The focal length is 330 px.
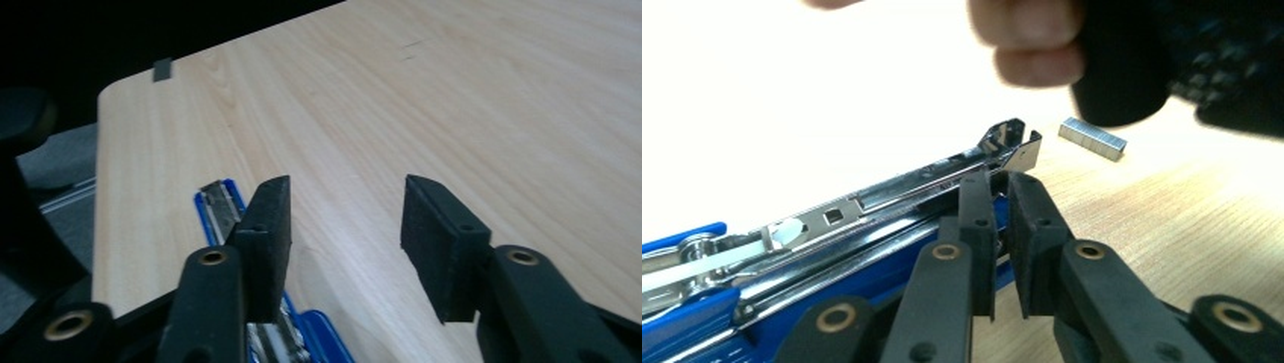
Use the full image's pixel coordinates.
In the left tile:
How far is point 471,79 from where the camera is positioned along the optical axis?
0.279 metres

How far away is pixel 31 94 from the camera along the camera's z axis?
288mm

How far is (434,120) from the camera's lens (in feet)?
0.834

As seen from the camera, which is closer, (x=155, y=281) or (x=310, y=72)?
(x=155, y=281)

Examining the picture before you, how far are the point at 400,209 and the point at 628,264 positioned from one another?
11.5 centimetres

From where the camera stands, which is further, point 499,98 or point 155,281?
point 499,98

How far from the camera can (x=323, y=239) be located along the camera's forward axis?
0.199 meters

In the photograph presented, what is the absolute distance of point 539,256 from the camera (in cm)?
6.7

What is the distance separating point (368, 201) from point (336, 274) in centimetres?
5.3

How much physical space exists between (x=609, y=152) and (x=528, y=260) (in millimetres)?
205

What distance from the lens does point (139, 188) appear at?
254 mm

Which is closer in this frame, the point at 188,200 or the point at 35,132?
the point at 188,200

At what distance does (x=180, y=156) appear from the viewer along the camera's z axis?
27.2 cm

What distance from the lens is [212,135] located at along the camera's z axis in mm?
283

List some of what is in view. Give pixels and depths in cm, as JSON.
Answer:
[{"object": "stapler", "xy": [220, 201], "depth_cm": 17.8}]

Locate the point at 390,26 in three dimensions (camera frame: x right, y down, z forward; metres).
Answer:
(0.077, -0.172, 0.364)

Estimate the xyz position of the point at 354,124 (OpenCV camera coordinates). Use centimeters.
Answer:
(2.8, -4.5, 26.4)

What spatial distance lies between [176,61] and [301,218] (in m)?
0.288
